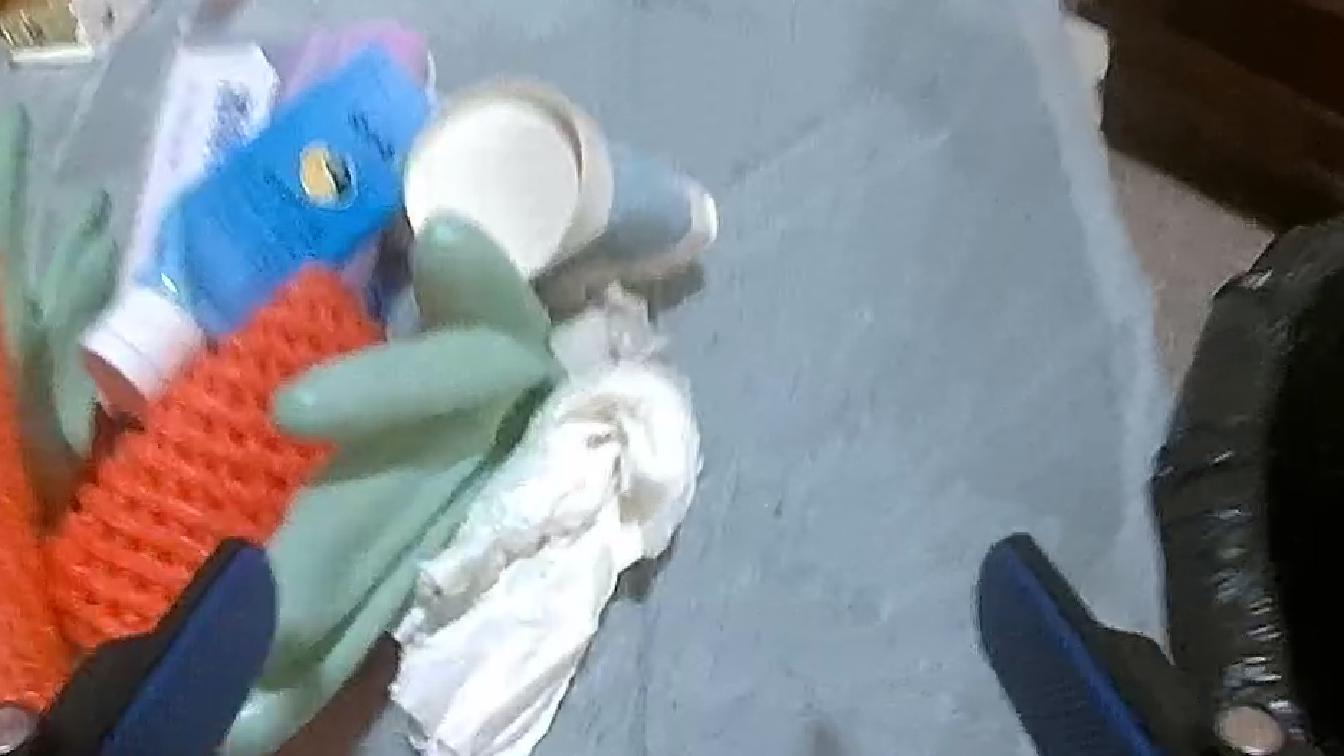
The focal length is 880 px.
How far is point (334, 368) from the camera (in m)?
0.15
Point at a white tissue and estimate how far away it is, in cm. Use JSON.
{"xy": [500, 621], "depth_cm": 16.1}
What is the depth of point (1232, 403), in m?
0.19
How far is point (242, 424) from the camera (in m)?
0.19
